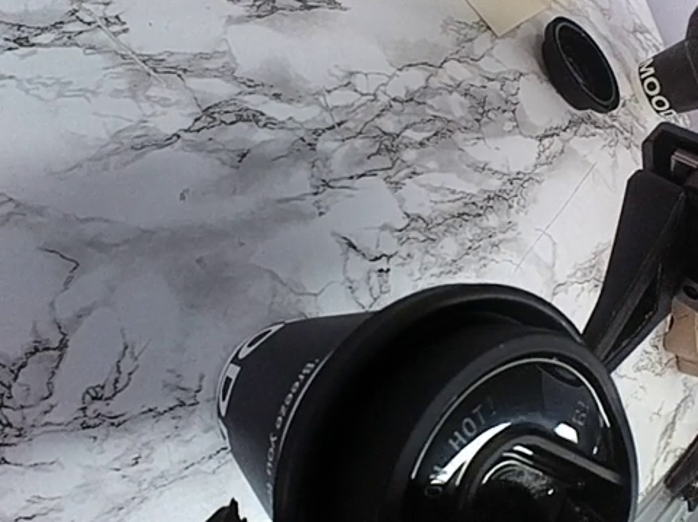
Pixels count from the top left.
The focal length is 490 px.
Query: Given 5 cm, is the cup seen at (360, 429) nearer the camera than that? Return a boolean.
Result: false
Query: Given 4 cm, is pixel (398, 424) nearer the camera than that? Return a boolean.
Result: false
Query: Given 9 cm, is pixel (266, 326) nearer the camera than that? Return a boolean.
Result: false
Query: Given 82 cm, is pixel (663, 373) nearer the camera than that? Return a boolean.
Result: true
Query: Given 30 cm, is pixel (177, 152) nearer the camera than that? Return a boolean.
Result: true
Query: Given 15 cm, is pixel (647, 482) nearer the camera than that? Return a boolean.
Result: false
